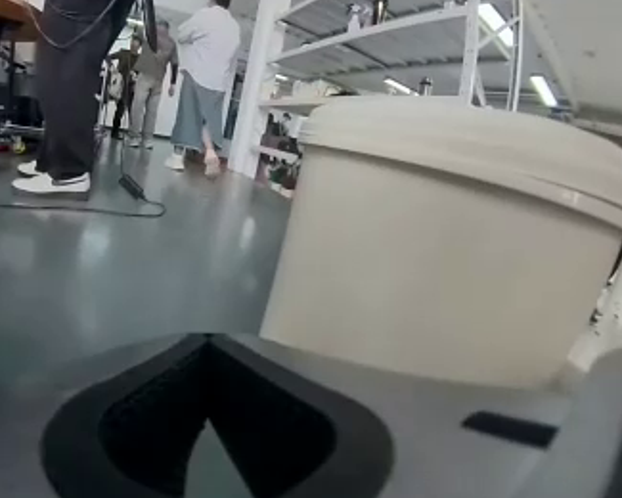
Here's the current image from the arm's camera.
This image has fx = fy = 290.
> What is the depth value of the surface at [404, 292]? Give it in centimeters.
20.6 cm
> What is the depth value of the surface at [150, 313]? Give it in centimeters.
51.4 cm
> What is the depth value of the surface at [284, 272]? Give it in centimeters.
29.9 cm
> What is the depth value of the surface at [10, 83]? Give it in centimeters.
86.7 cm
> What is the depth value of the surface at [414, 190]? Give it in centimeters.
19.3 cm
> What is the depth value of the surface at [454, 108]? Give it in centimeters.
17.6 cm
